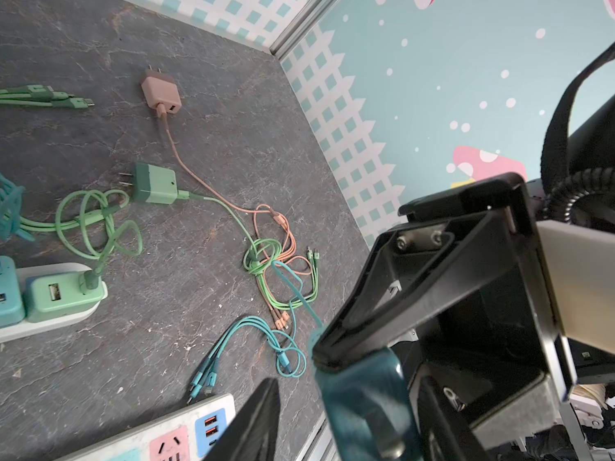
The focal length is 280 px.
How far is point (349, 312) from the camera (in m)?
0.104
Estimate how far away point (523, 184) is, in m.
0.117
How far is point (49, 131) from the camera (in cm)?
30.3
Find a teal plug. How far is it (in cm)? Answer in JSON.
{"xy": [368, 408], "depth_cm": 8.3}
